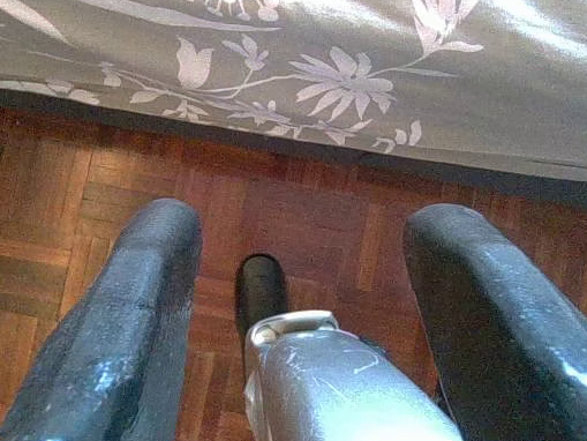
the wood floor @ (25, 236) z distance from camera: 25 in.
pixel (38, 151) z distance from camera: 25 in.
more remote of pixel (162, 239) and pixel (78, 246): Pixel (78, 246).
